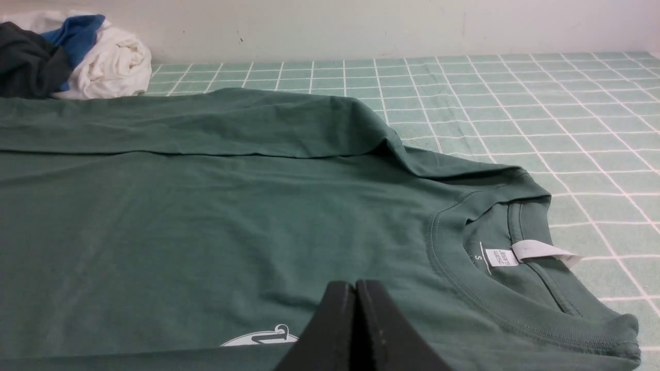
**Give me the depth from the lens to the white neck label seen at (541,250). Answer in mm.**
approx. 347 millimeters

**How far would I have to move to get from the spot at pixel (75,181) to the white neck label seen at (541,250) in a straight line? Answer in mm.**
approx. 415 millimeters

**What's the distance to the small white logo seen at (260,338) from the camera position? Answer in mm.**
approx. 290 millimeters

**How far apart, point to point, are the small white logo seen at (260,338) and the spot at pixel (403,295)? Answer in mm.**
approx. 98 millimeters

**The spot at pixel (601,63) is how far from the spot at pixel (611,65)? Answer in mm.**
approx. 12 millimeters

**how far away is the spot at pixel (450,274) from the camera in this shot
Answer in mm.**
approx. 329 millimeters

